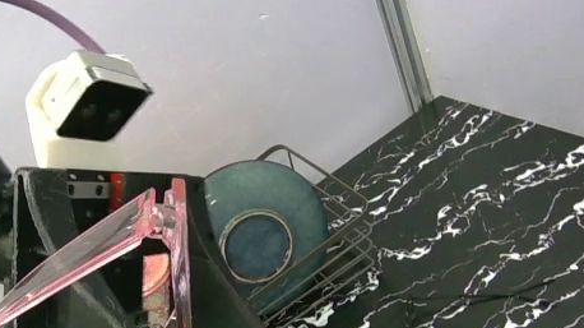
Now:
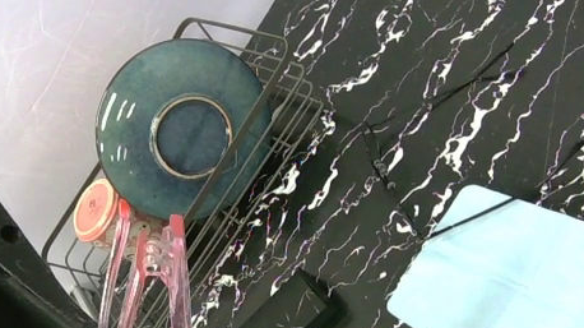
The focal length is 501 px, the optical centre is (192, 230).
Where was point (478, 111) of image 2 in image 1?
[510, 323]
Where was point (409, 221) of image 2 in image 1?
out of view
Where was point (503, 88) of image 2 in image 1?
[535, 312]
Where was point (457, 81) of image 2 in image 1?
[497, 290]
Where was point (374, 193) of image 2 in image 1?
out of view
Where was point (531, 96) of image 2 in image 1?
out of view
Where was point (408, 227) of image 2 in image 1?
out of view
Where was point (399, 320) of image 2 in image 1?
out of view
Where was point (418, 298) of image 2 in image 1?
out of view
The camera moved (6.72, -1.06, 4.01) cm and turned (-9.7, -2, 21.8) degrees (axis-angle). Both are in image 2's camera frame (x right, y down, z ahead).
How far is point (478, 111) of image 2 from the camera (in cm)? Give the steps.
In image 1: (510, 323)
Lens distortion: small
With the camera's turn undone = (510, 323) rotated by (9.7, 2, -21.8) degrees = (532, 110)
Disparity in x = 532 - 478 = 54 px
Pixels from centre = 532 - 192 = 340 px
Depth = (focal length · move right - pixels from centre · move ahead) / disparity = (501 · 6.72 - 340 · 4.01) / 54 = (3366.72 - 1363.4) / 54 = 2003.32 / 54 = 37.1 cm
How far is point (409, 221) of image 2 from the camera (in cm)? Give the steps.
In image 1: out of view, so can't triangulate
Depth ≈ 37.2 cm
